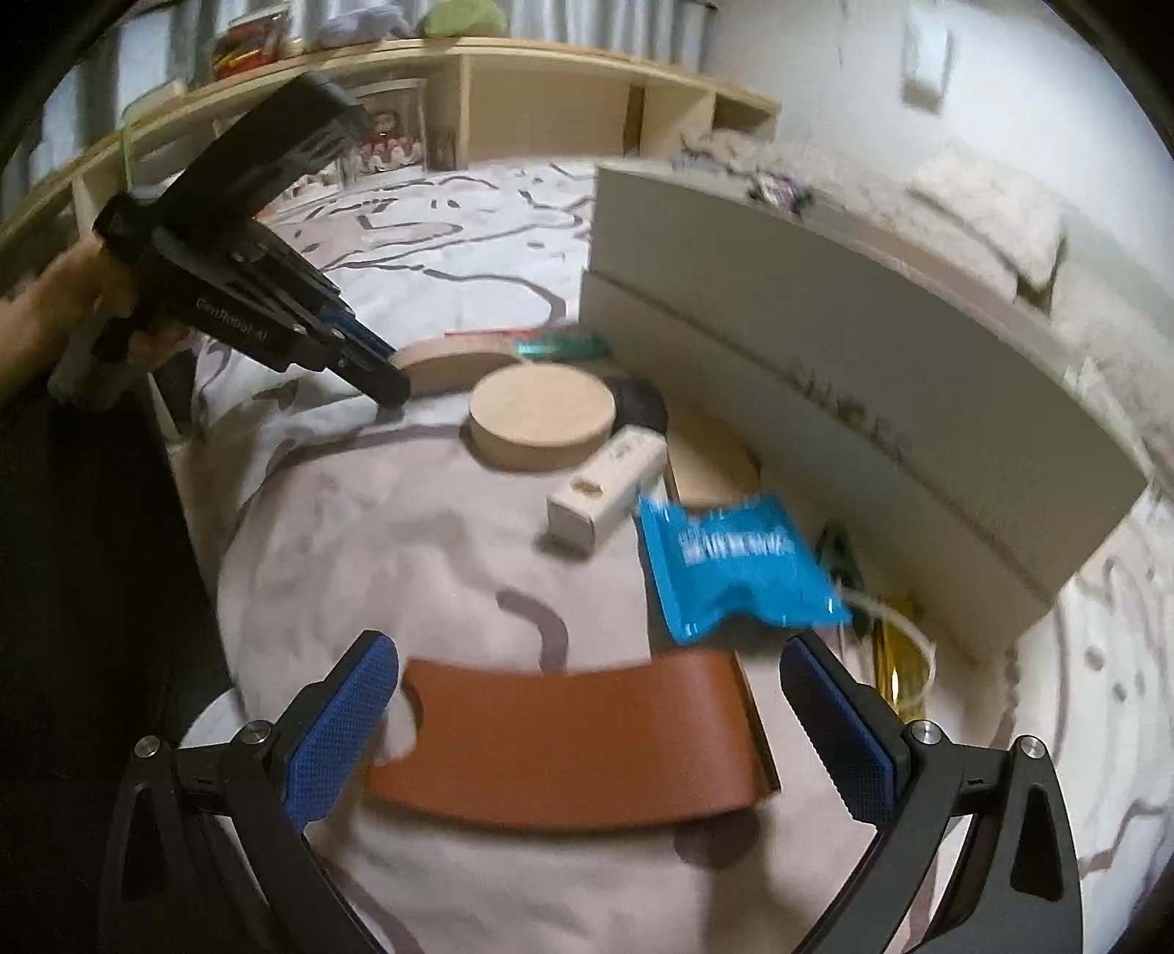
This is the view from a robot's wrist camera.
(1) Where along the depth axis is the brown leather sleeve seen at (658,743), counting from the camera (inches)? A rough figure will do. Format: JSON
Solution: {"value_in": 4}
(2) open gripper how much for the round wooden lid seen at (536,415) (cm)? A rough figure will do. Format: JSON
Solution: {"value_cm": 6}
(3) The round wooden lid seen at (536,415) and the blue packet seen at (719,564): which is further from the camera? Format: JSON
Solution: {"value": "round wooden lid"}
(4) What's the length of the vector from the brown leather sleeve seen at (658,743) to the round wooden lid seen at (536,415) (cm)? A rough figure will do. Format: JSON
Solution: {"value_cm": 14}
